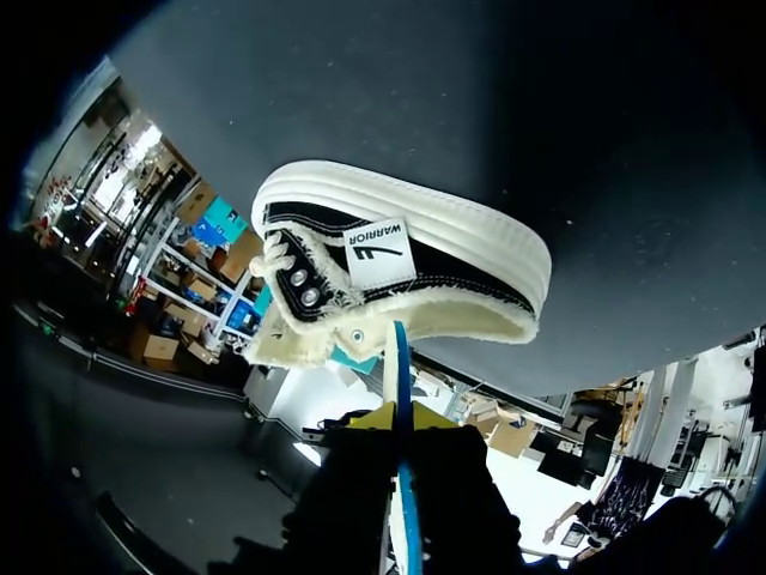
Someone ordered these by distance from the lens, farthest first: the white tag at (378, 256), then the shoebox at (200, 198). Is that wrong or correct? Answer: wrong
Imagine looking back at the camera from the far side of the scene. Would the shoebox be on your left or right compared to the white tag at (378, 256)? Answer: right
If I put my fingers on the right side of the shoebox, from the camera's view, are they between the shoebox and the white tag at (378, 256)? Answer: yes
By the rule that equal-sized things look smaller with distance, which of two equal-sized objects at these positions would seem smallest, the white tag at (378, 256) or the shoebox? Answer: the shoebox
